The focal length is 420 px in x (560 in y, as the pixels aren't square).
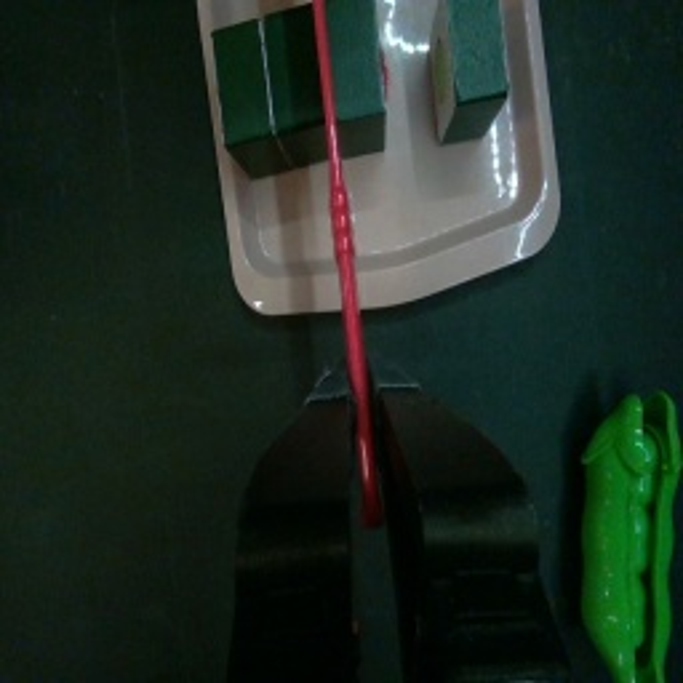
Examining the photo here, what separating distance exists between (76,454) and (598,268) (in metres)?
0.28

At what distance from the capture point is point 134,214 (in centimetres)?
22.2

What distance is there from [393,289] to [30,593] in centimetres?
22.5

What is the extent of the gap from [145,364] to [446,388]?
0.16m

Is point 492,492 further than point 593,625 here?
No

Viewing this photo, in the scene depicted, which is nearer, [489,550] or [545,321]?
[489,550]

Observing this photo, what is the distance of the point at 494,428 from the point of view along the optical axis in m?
0.20

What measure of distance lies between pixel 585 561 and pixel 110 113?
0.29 meters

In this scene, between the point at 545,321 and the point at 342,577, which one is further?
the point at 545,321

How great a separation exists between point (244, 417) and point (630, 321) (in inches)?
7.61

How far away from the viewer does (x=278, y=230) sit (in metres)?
0.21

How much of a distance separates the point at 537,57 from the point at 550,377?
116mm

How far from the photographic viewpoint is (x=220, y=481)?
8.39 inches

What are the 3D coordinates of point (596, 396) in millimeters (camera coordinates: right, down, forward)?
(123, 19, 201)

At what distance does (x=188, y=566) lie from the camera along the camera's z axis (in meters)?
0.21

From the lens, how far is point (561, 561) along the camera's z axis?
7.85 inches

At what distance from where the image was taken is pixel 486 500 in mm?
73

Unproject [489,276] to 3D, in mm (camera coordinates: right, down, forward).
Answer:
(73, -25, 205)

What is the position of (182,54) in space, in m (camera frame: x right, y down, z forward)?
(-0.085, -0.116, 0.223)

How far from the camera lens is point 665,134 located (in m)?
0.20

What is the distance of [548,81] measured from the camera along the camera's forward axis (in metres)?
0.21
